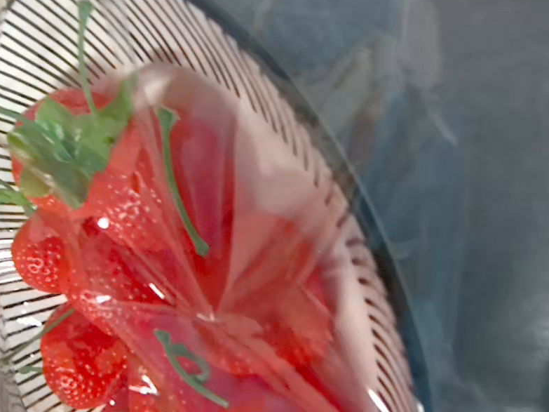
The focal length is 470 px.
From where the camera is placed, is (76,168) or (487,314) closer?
(487,314)

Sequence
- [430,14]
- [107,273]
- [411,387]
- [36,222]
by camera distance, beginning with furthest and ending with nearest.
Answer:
[36,222]
[107,273]
[430,14]
[411,387]

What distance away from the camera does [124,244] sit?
0.13m

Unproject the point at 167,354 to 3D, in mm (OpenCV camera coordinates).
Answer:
(-28, 36, 121)

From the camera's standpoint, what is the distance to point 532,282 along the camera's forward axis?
0.10 m

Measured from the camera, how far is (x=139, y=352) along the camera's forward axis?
0.13 meters

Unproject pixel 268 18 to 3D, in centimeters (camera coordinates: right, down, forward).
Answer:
(-0.2, -4.9, 13.3)

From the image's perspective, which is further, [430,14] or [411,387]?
[430,14]

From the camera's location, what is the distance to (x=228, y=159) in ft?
0.37

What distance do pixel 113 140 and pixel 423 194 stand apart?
0.08 metres

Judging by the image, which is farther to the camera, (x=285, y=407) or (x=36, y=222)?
(x=36, y=222)

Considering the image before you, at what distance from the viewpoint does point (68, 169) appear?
13.6 centimetres

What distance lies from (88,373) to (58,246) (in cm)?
4.4

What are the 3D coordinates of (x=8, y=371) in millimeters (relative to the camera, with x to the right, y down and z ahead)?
(-124, 72, 218)

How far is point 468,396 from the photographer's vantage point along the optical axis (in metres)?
0.12

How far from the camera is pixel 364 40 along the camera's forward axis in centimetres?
11.6

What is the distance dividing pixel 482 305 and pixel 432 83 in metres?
0.05

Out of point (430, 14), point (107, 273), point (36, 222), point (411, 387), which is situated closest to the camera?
point (411, 387)

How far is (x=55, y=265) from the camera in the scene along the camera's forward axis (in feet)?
0.54

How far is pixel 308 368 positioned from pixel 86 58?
0.10 meters

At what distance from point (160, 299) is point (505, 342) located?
3.31 inches

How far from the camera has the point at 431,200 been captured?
113 millimetres
